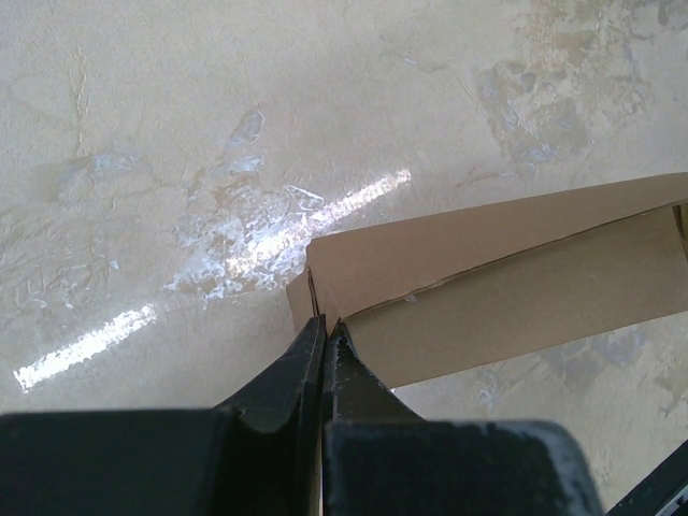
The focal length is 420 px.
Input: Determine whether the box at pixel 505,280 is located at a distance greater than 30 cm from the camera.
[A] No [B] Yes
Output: [A] No
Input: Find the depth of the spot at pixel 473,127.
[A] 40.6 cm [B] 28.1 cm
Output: [B] 28.1 cm
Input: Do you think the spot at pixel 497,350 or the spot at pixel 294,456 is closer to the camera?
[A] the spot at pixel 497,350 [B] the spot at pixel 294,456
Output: [B] the spot at pixel 294,456
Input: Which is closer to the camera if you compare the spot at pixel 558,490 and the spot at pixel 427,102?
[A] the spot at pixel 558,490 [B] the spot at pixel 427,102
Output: [A] the spot at pixel 558,490
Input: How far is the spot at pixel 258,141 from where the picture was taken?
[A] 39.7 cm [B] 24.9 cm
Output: [B] 24.9 cm
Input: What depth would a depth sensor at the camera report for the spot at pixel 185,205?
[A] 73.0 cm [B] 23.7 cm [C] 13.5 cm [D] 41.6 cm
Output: [B] 23.7 cm
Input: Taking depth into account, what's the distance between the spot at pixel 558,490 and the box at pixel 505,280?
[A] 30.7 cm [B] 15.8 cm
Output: [B] 15.8 cm
